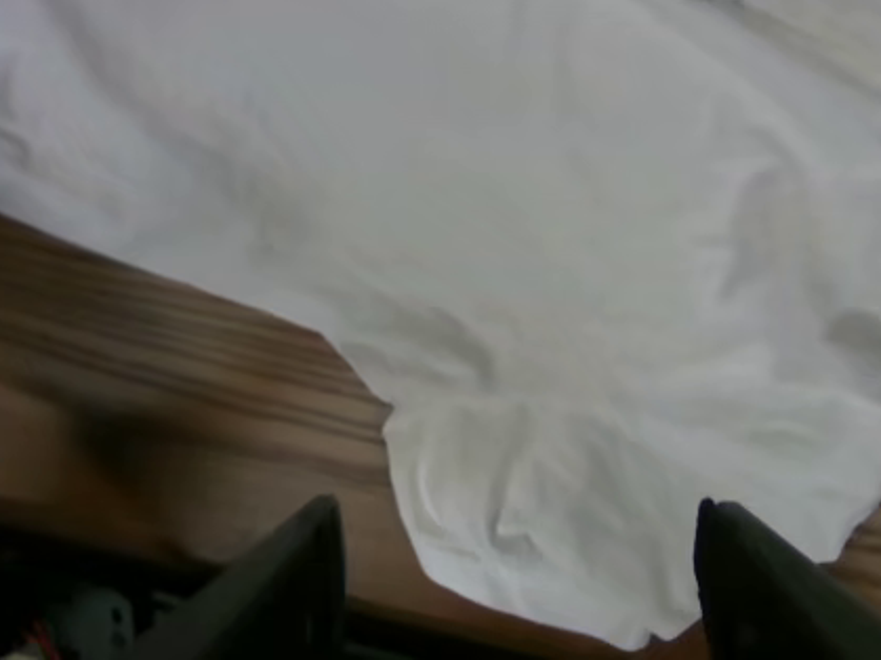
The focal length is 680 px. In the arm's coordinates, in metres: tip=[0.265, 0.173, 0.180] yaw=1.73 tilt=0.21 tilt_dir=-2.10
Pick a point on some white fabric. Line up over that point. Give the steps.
White fabric: at (661, 225)
Going straight down, the gripper lands at: (618, 230)
Offset right in the image ≈ 0.017 m
Offset up in the image ≈ 0.003 m
Image right, in the arm's axes = (cos(yaw), sin(yaw)) = (cos(1.73), sin(1.73)) = (-0.159, 0.987)
Image up, in the arm's axes = (-sin(yaw), cos(yaw)) = (-0.987, -0.159)
Move = offset right × image right + offset up × image up = 0.017 × (-0.159, 0.987) + 0.003 × (-0.987, -0.159) = (-0.006, 0.016) m
Goal = tip + move = (0.265, 0.173) + (-0.006, 0.016) = (0.259, 0.189) m
Length of the move = √((-0.006)² + 0.016²) = 0.017 m
Lined up to begin with (within 0.02 m)? 0.017 < 0.02, so yes
